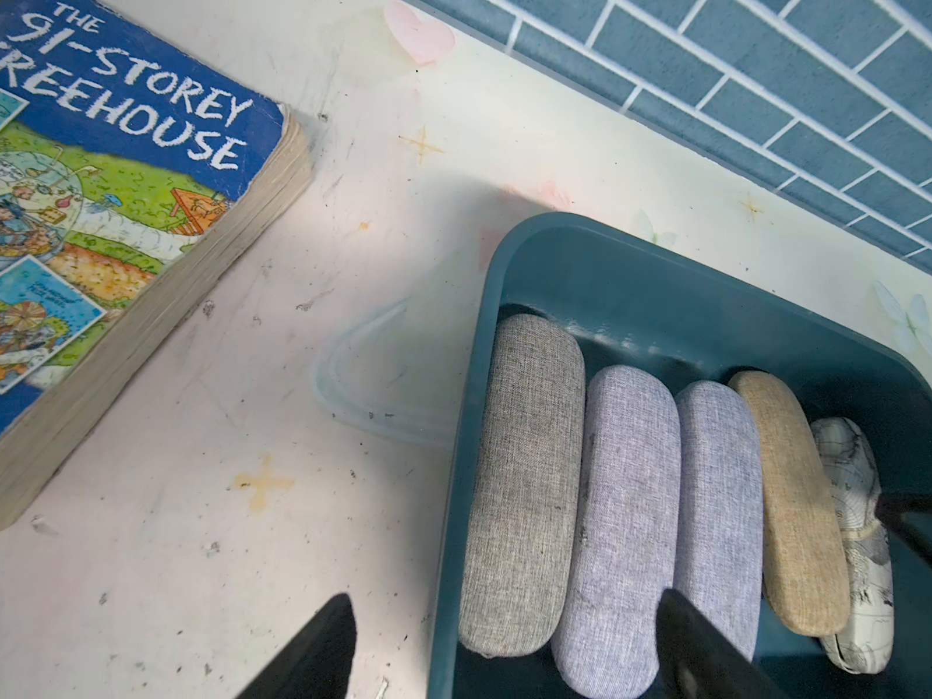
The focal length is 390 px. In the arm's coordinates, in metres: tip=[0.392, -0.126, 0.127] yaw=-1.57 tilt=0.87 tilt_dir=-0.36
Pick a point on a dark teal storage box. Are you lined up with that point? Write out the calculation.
Dark teal storage box: pixel (652, 311)
Where the gripper would land if it went straight down: (457, 571)
Error right in the image: about 0.132 m
Error up in the image: about 0.132 m
Image right, in the arm's axes = (cos(yaw), sin(yaw)) = (cos(-1.57), sin(-1.57)) = (0.001, -1.000)
Image up, in the arm's axes = (-sin(yaw), cos(yaw)) = (1.000, 0.001)
Move = error right * image right + error up * image up = 0.132 * (0.001, -1.000) + 0.132 * (1.000, 0.001) = (0.132, -0.132) m
Goal = tip + move = (0.392, -0.126) + (0.132, -0.132) = (0.524, -0.258) m
Distance to move = sqrt(0.132^2 + (-0.132)^2) = 0.187 m
Lined up (within 0.02 m)? 0.187 >= 0.02, so no
